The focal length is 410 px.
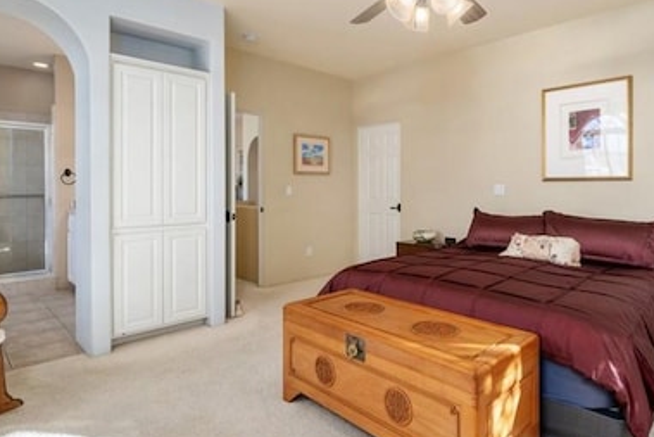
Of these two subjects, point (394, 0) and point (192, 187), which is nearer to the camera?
point (394, 0)

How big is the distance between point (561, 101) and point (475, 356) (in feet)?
10.1

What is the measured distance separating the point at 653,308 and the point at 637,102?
2.05 metres

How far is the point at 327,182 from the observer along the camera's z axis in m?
5.83

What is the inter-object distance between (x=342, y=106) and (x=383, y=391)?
4.65 m

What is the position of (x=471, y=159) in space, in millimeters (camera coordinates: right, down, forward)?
(1663, -669, 4446)

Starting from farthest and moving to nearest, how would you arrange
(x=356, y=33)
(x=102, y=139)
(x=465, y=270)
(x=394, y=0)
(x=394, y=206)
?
(x=394, y=206) → (x=356, y=33) → (x=102, y=139) → (x=465, y=270) → (x=394, y=0)

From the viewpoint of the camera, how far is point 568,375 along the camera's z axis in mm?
1795

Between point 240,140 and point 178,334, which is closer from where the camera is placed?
point 178,334

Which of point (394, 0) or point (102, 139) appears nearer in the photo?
point (394, 0)

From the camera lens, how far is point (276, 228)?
17.7 ft

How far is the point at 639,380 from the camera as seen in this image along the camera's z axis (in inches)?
64.6

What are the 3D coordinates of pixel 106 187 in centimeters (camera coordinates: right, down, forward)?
(-157, -24, 330)

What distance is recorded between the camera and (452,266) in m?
2.84

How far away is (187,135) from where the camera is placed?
365 centimetres

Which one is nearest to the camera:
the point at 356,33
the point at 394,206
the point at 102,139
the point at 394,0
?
the point at 394,0

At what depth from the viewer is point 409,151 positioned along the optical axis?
5148 millimetres

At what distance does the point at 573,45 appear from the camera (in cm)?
351

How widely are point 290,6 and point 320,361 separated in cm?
294

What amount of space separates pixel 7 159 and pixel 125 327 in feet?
12.2

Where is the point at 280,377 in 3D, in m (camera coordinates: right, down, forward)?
(-0.26, 1.01, 2.79)

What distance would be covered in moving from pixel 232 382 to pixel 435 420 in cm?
151

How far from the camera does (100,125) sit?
128 inches
